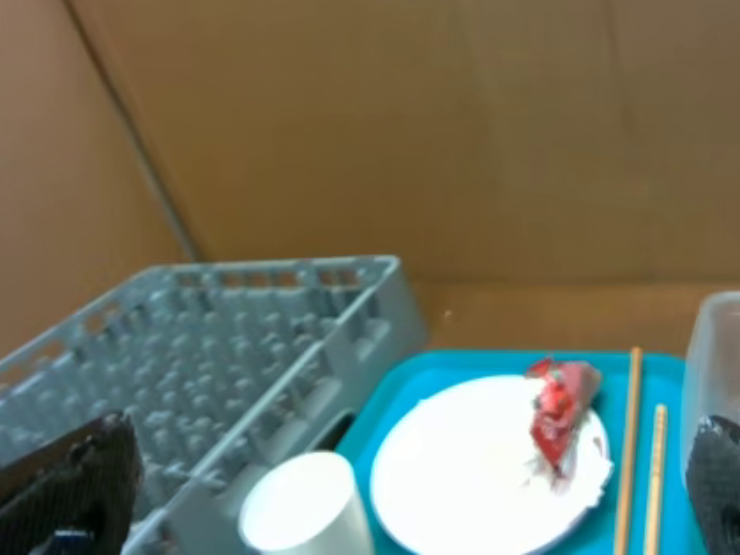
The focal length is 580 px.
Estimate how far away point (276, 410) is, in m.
0.473
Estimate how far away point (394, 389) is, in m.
0.578
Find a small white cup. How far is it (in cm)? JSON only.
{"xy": [301, 511], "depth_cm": 36.6}
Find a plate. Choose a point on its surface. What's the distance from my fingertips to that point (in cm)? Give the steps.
Where the fingertips would meet: at (410, 445), depth ≈ 9.5 cm
Plate: at (465, 499), depth ≈ 43.5 cm
Ahead = object depth − fingertip depth = 43.5 − 9.5 = 34.0 cm
Right of the fingertips ≈ 4.1 cm
Down from the fingertips ≈ 16.7 cm
Straight-line distance = √(ahead² + right² + down²) = √(34.0² + 4.1² + 16.7²) = 38.1 cm
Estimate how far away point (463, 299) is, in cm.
73.1
